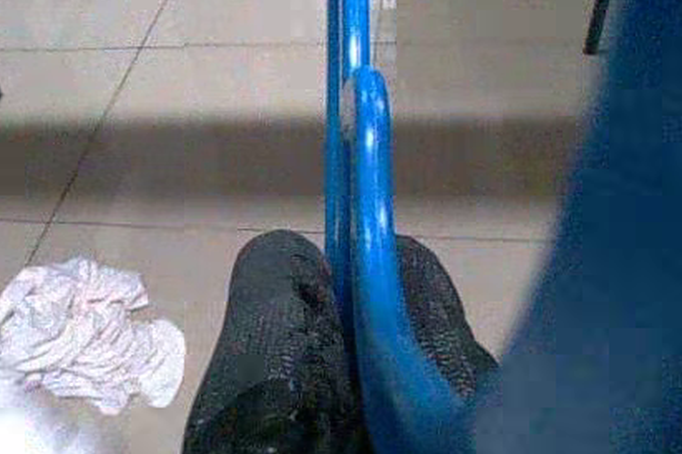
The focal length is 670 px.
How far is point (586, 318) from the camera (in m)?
0.059
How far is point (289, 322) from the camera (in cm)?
7.0
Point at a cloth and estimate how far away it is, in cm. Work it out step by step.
Position in the image: (63, 328)
Opposite edges: (66, 396), (110, 269)
Size in the image = √((110 - 66)² + (396 - 269)²) = 134 px
True size ≈ 21.9 cm
Distance from the camera = focal length · true size / size in the image = 670 · 21.9 / 134 = 109.5 cm
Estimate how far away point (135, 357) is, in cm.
98.5
